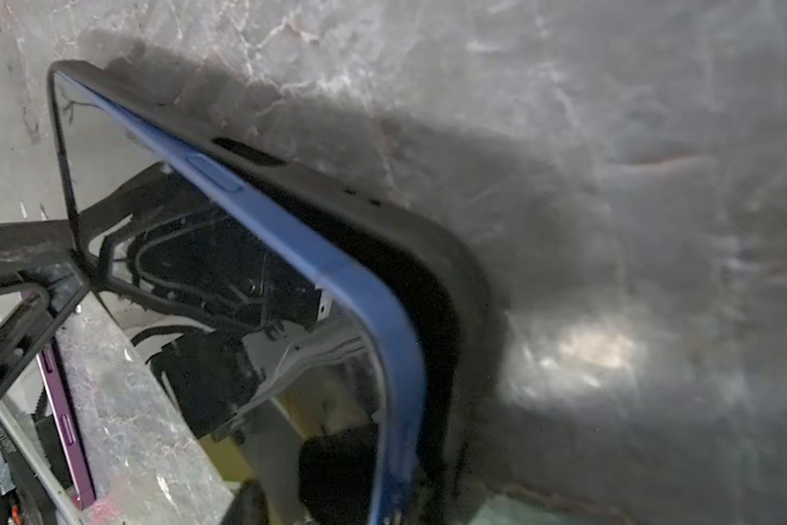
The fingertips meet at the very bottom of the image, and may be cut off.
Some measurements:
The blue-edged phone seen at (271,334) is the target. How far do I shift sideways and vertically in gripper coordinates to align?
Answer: left 1.0 cm, up 2.3 cm
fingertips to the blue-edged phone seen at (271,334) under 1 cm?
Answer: no
